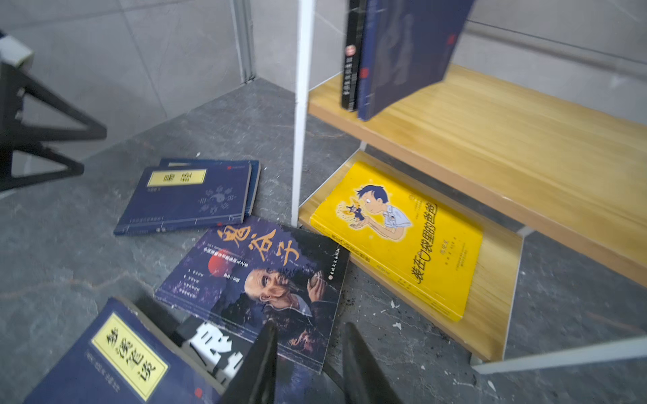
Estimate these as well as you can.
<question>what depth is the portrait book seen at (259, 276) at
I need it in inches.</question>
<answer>11.4 inches.</answer>
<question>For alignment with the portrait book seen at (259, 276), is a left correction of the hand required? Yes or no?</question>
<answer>Yes.</answer>
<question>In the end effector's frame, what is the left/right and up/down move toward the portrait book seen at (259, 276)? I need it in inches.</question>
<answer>Left 2.7 inches; down 4.7 inches.</answer>
